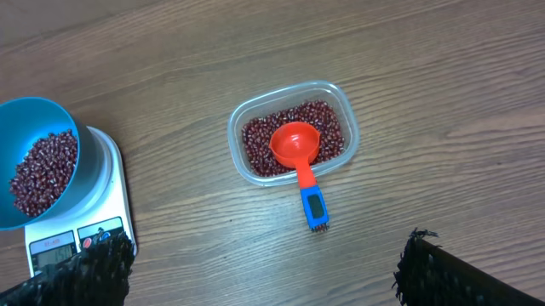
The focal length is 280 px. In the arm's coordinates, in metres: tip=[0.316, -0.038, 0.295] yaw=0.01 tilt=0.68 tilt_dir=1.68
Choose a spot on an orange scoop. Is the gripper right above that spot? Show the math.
Orange scoop: pixel (294, 144)
Spot straight below the gripper: (287, 228)
Gap right in the image: about 0.010 m
Gap up in the image: about 0.113 m
Image right, in the arm's axes = (cos(yaw), sin(yaw)) = (cos(0.01), sin(0.01)) = (1.000, 0.010)
Image up, in the arm's axes = (-sin(yaw), cos(yaw)) = (-0.010, 1.000)
Move = gap right * image right + gap up * image up = 0.010 * (1.000, 0.010) + 0.113 * (-0.010, 1.000) = (0.009, 0.113) m
Goal = tip + move = (0.316, -0.038) + (0.009, 0.113) = (0.325, 0.075) m
Distance to move = sqrt(0.009^2 + 0.113^2) = 0.113 m
Lined up (within 0.02 m)? 0.113 >= 0.02, so no
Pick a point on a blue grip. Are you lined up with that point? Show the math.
Blue grip: pixel (311, 194)
Spot straight below the gripper: (287, 228)
Gap right in the image: about 0.027 m
Gap up in the image: about 0.040 m
Image right, in the arm's axes = (cos(yaw), sin(yaw)) = (cos(0.01), sin(0.01)) = (1.000, 0.010)
Image up, in the arm's axes = (-sin(yaw), cos(yaw)) = (-0.010, 1.000)
Move = gap right * image right + gap up * image up = 0.027 * (1.000, 0.010) + 0.040 * (-0.010, 1.000) = (0.027, 0.040) m
Goal = tip + move = (0.316, -0.038) + (0.027, 0.040) = (0.343, 0.002) m
Distance to move = sqrt(0.027^2 + 0.040^2) = 0.048 m
Lined up (within 0.02 m)? 0.048 >= 0.02, so no
